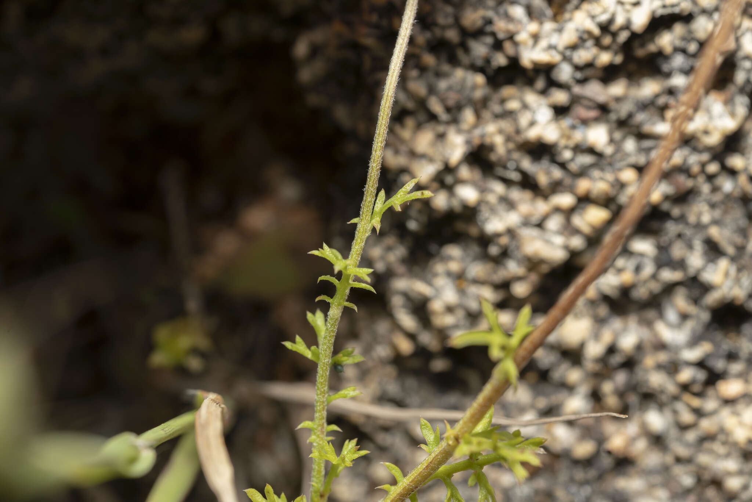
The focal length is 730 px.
Looking at this photo, what's the depth of the dissected leaf at (396, 201)?
=> 10.4 centimetres
Please, the length of the dissected leaf at (396, 201)?
=> 1.1 centimetres
